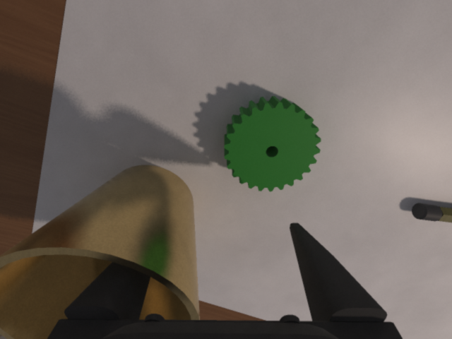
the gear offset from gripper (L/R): 2.0 centimeters right
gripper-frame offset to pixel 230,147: 0.2 centimeters right, 3.1 centimeters up and 2.4 centimeters forward
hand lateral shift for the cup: 3.9 centimeters left
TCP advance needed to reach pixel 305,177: 4.0 centimeters
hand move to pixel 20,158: 12.5 centimeters left, 1.7 centimeters up and 3.8 centimeters forward
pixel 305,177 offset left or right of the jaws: 5.0 centimeters right
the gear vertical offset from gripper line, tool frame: 3.9 centimeters up
